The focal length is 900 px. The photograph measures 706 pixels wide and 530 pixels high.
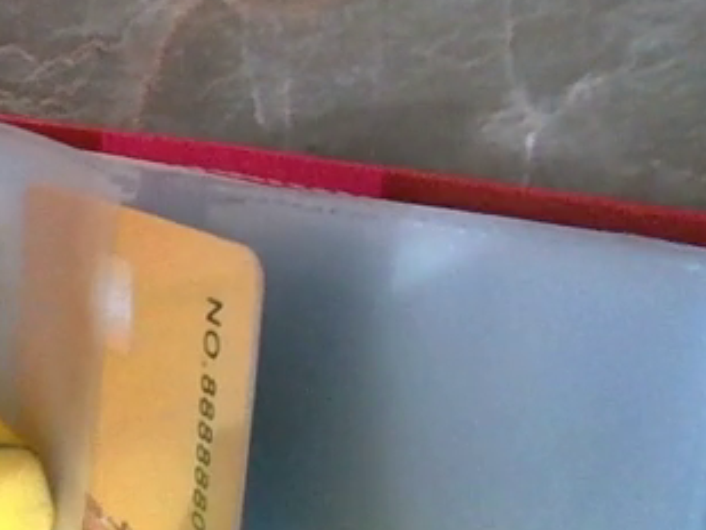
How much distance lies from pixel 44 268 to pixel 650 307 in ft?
0.23

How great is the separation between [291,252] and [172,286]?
1.6 cm

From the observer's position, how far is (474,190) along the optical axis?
91 mm

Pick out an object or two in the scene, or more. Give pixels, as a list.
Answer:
- clear sleeve page (65,320)

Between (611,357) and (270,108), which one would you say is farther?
(270,108)

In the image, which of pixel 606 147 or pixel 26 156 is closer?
pixel 606 147

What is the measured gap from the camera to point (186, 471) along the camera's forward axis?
85 mm

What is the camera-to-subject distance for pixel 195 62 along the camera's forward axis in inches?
4.26

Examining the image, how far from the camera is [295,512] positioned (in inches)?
3.83

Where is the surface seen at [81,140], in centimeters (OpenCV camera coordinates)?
(-3.7, -1.7, 11.8)

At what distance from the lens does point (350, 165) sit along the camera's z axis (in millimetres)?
97

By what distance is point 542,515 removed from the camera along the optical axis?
0.08 meters

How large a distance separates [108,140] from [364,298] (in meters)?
0.04

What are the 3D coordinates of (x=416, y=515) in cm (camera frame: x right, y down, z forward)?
(0.6, 2.5, 9.0)

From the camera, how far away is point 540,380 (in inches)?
3.28

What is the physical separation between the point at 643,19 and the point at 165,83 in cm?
5.6

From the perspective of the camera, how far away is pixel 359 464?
0.09 metres
